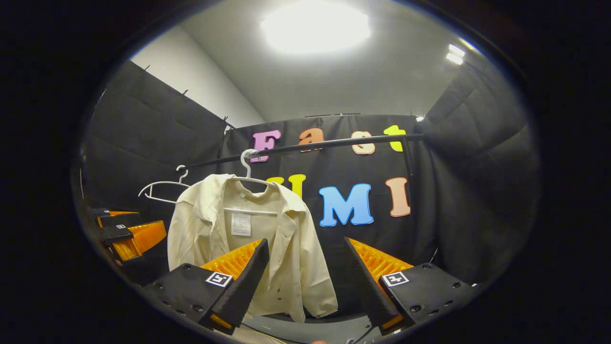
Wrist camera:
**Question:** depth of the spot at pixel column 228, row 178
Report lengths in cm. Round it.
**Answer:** The spot at pixel column 228, row 178 sits about 36 cm away.

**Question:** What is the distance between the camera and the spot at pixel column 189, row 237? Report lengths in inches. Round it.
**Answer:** Looks like 11 in.

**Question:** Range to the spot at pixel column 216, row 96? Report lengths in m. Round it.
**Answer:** Depth: 1.86 m.

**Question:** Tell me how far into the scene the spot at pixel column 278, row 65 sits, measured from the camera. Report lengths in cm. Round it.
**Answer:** Looks like 186 cm.

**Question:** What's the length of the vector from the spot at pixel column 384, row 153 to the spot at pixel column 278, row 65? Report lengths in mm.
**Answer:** Roughly 2298 mm.

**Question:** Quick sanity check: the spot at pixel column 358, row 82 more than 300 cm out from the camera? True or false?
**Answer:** False.

